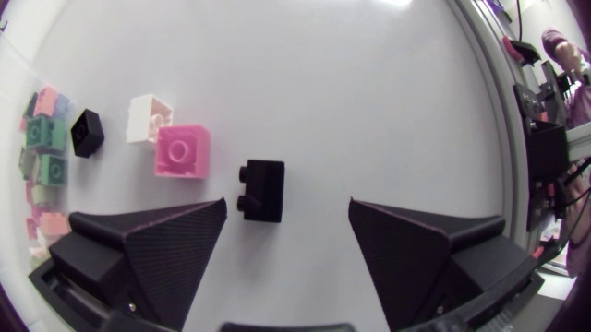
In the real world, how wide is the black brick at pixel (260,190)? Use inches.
I'd say 0.8 in.
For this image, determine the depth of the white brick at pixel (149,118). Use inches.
Roughly 4.3 in.
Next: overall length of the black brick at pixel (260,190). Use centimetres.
I make the black brick at pixel (260,190) about 3.1 cm.
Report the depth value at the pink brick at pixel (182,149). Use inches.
Around 4.7 in.
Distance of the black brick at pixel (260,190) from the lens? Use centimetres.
About 10.4 cm.
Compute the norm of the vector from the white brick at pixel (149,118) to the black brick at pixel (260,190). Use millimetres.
It's about 84 mm.
